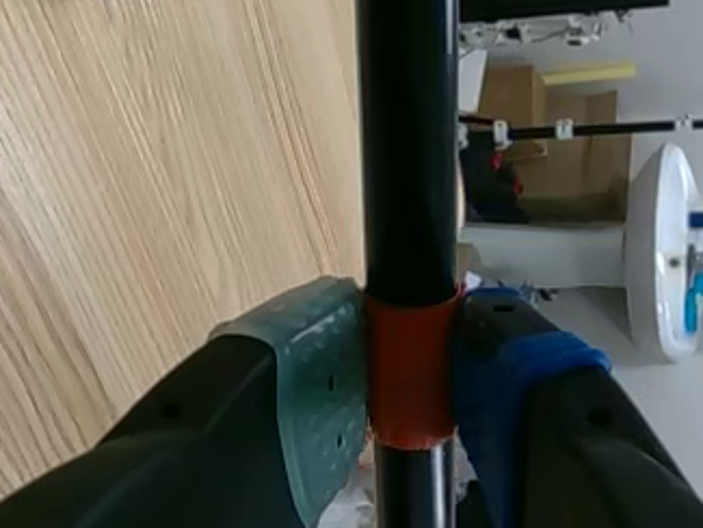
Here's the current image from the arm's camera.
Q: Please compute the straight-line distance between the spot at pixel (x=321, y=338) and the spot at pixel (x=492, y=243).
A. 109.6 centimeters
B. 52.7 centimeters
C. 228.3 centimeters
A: C
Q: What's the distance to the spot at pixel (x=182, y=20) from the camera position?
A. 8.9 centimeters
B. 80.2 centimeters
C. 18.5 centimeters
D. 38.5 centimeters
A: D
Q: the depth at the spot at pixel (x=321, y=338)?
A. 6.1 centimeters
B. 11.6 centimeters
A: B
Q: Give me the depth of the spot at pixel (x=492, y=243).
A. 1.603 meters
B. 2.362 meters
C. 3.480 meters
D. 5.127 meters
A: B
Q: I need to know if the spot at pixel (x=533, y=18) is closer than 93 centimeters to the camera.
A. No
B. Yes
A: A
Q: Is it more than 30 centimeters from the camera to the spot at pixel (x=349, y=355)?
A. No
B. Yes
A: A
